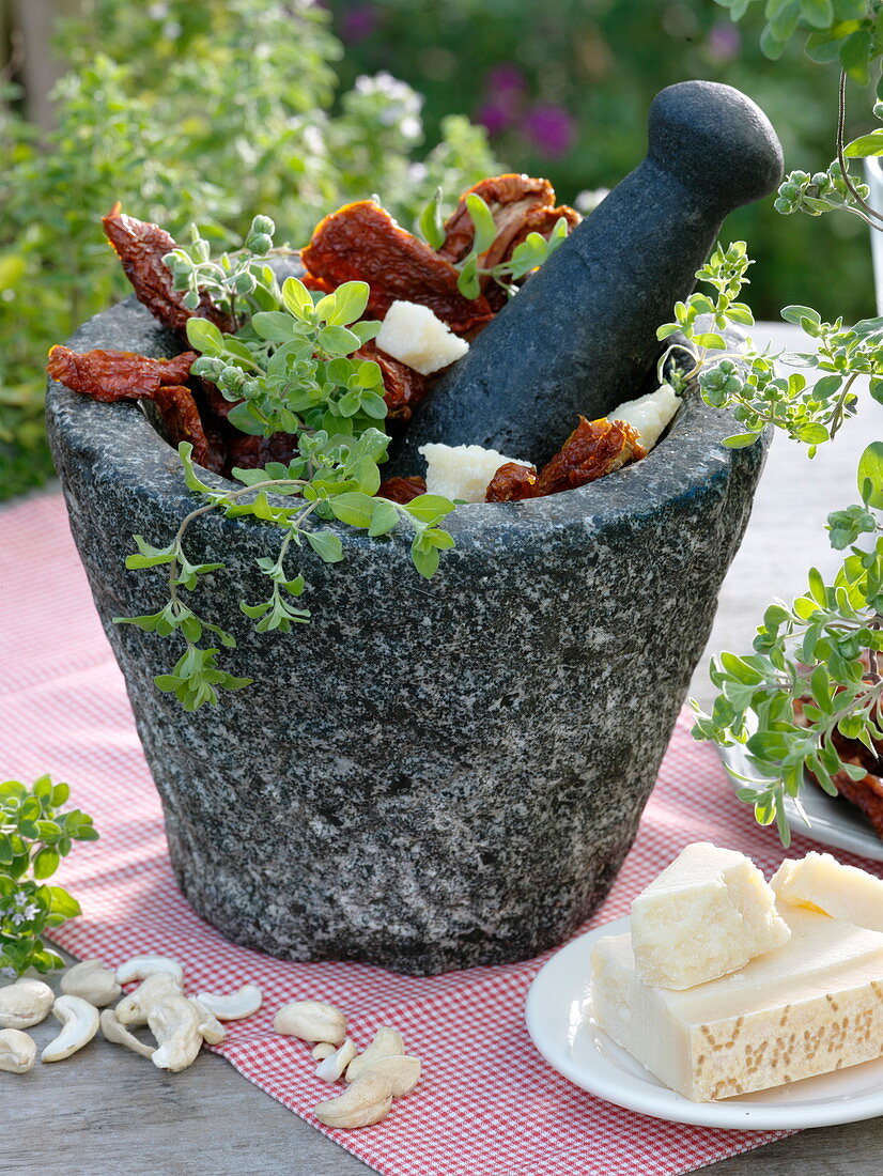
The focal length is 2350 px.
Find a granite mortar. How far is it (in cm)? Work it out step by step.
Location: (412, 693)
Edge pixels: (129, 681), (682, 698)
Apparent span = sqrt((682 - 129)^2 + (698 - 681)^2) = 553 px
Actual span: about 16.3 cm
Distance from the camera = focal length * actual span / apparent span = 2350 * 16.3 / 553 = 69.3 cm
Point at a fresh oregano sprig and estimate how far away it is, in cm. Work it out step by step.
Location: (315, 482)
Edge pixels: (242, 686), (266, 218)
Apparent span = sqrt((266 - 242)^2 + (686 - 218)^2) = 469 px
Actual span: about 13.5 cm
Distance from the camera = focal length * actual span / apparent span = 2350 * 13.5 / 469 = 67.6 cm
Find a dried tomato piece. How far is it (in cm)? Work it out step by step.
Location: (388, 266)
Edge pixels: (318, 228), (490, 318)
Apparent span = sqrt((490 - 318)^2 + (318 - 228)^2) = 194 px
Actual span: about 6.4 cm
Distance from the camera = focal length * actual span / apparent span = 2350 * 6.4 / 194 = 77.5 cm
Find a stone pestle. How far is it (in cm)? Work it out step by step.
Location: (603, 285)
Edge pixels: (409, 473), (755, 106)
Apparent span = sqrt((755 - 409)^2 + (473 - 106)^2) = 504 px
Actual span: about 15.8 cm
Distance from the camera = focal length * actual span / apparent span = 2350 * 15.8 / 504 = 73.7 cm
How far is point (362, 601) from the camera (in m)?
0.65
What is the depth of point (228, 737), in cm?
69.8
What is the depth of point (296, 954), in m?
0.75
